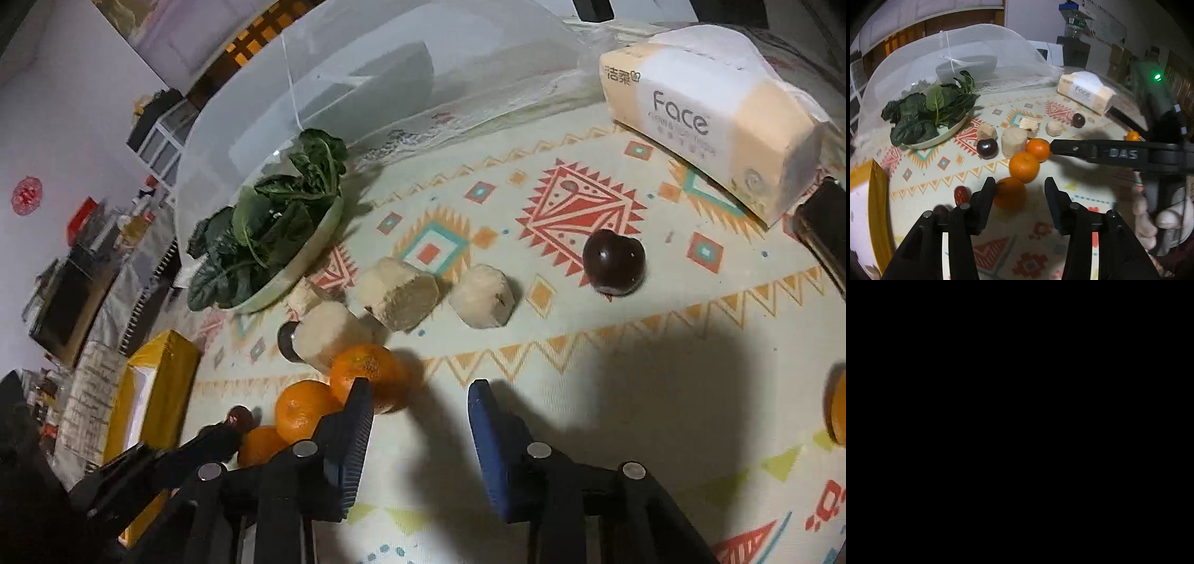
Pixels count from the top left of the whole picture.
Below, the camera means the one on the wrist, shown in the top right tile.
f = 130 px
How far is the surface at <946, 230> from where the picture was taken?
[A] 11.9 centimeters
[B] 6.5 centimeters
B
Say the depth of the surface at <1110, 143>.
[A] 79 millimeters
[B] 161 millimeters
A
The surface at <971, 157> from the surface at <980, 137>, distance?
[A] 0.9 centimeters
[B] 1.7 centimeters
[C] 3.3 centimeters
C
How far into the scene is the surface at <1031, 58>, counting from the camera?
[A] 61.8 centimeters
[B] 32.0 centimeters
B
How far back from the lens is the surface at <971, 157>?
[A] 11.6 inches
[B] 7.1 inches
B
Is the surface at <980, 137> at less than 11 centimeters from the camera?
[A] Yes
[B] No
B
